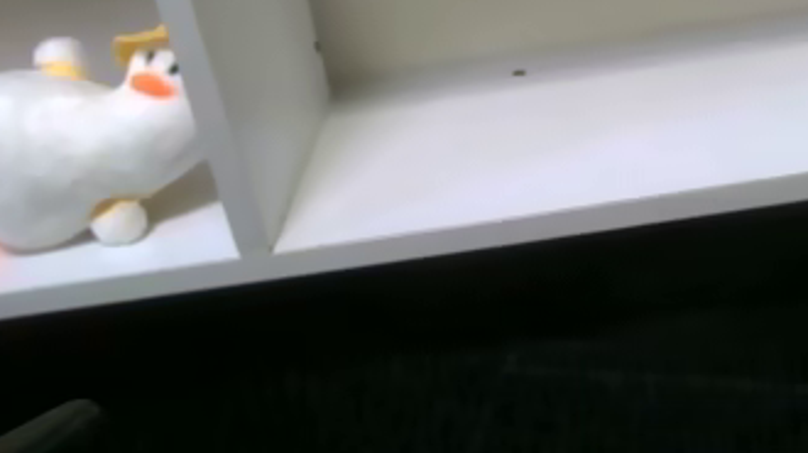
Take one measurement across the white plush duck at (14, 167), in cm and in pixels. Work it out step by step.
Real size ≈ 7.6 cm
Edge pixels: (1, 74), (26, 248)
Apparent size = √((26 - 1)² + (248 - 74)²) = 176 px
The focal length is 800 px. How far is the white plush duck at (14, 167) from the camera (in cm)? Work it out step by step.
Depth = focal length · real size / apparent size = 800 · 7.6 / 176 = 34.5 cm
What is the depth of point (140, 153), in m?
0.340
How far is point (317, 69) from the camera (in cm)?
44.9
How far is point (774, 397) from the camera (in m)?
0.328
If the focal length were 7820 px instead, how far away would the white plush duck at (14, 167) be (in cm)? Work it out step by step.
Depth = focal length · real size / apparent size = 7820 · 7.6 / 176 = 337.7 cm
